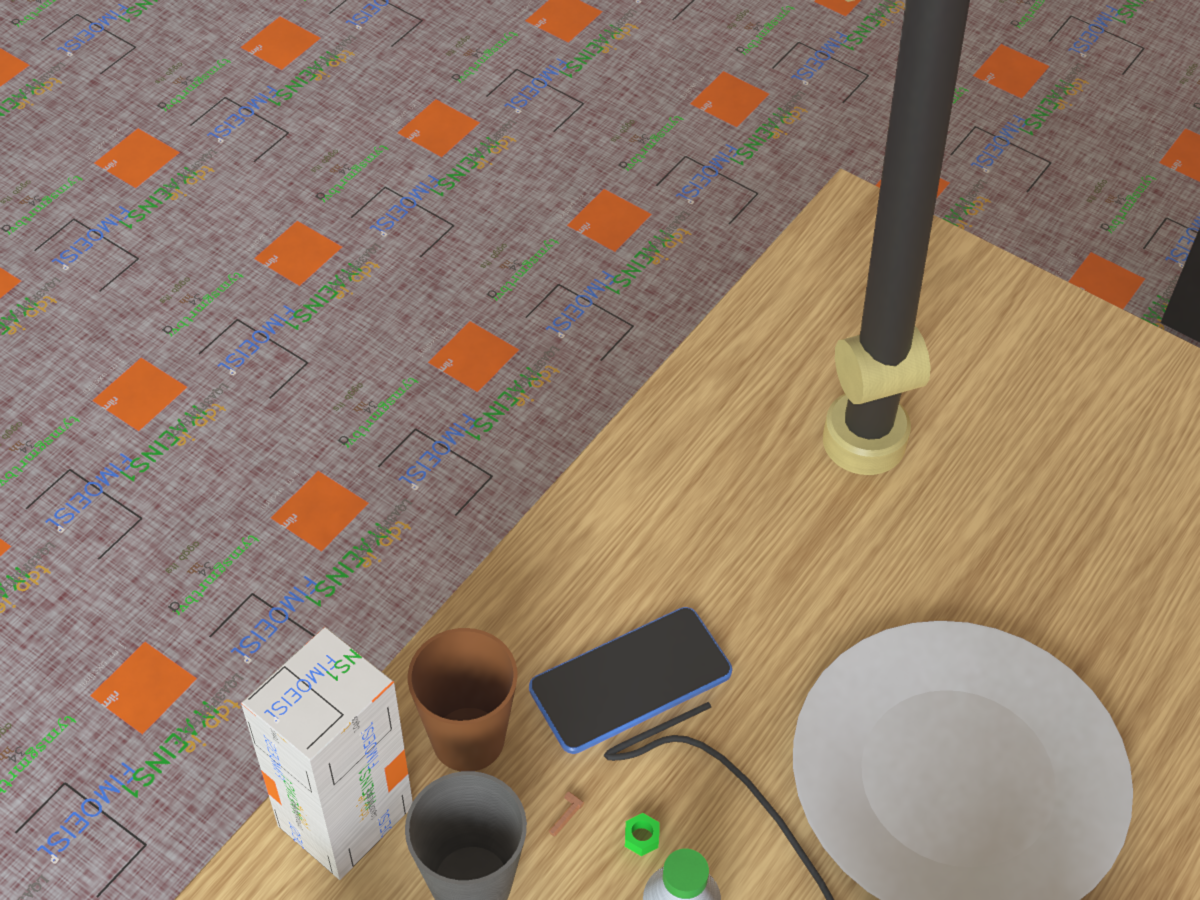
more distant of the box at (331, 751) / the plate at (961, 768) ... The plate.
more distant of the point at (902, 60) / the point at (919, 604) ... The point at (919, 604).
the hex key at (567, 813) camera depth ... 4.5 feet.
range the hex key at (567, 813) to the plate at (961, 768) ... 1.0 feet.
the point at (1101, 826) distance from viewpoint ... 4.5 feet.
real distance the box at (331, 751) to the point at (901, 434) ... 2.0 feet.
